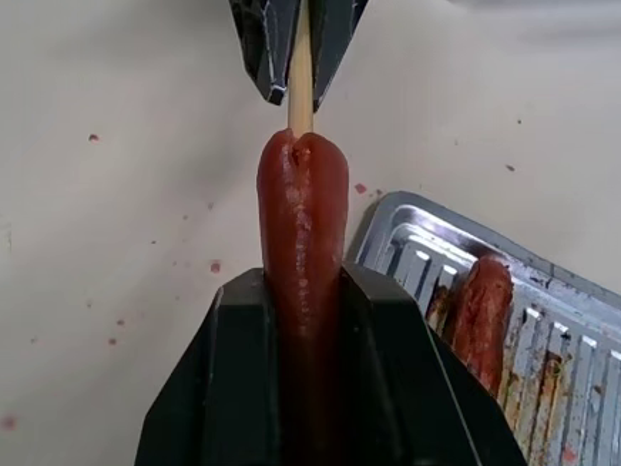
* **front-most of point x=44, y=227, the reddish-brown sausage @ x=302, y=217:** the reddish-brown sausage @ x=302, y=217
* **depth of point x=469, y=267:** 22.7 cm
* **point x=73, y=161 distance from viewpoint:** 21.0 cm
* **point x=80, y=12 camera depth:** 24.8 cm
* **depth of point x=277, y=315:** 8.4 cm
* **range to point x=133, y=254:** 19.8 cm
